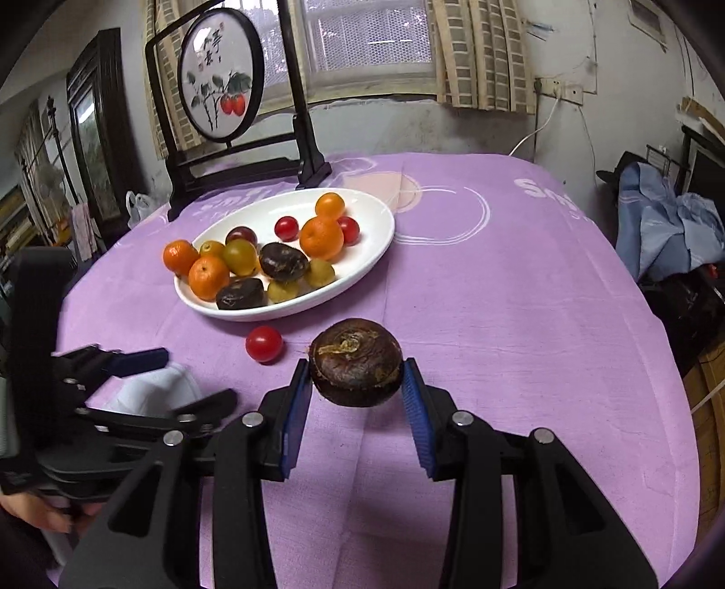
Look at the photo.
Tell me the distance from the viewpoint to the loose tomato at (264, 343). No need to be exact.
20 centimetres
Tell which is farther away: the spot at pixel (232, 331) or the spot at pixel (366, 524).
the spot at pixel (232, 331)
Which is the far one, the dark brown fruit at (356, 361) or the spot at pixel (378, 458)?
the spot at pixel (378, 458)
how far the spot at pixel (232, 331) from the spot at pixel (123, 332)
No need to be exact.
18 centimetres
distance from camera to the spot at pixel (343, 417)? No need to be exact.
17 centimetres
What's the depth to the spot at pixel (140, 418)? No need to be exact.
9 centimetres
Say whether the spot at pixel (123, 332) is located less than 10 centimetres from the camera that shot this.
nope
